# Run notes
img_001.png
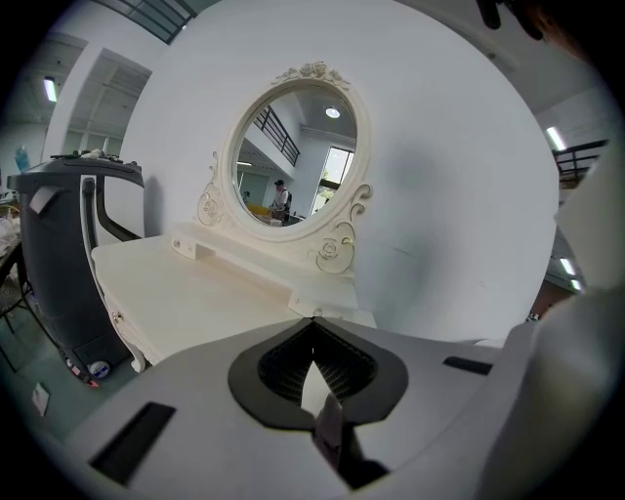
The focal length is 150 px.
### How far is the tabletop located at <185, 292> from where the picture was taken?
roughly 31.7 cm

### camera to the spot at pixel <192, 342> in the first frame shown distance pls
roughly 21.1 cm

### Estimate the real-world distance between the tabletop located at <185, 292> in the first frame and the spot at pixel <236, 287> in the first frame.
roughly 14.6 cm

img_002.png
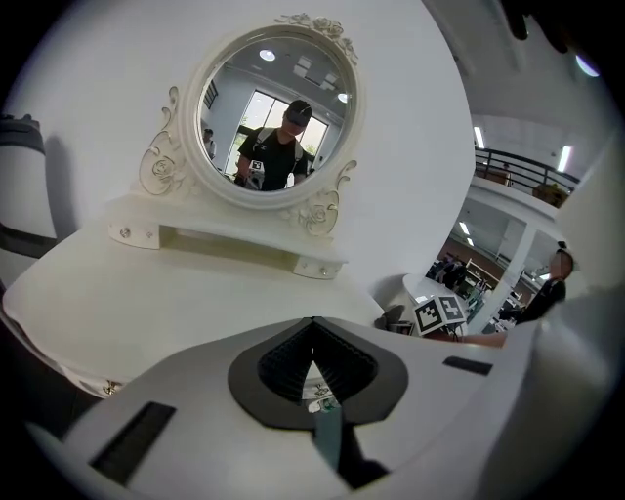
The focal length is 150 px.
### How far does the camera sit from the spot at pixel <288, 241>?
roughly 44.9 cm

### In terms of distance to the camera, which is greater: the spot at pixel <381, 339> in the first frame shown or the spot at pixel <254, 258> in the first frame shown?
the spot at pixel <254, 258> in the first frame shown

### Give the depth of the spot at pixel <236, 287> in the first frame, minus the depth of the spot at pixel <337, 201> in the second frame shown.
-9.3 cm

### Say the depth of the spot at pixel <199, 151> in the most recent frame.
roughly 28.9 cm

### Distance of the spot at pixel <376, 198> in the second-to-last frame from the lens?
roughly 42.3 cm

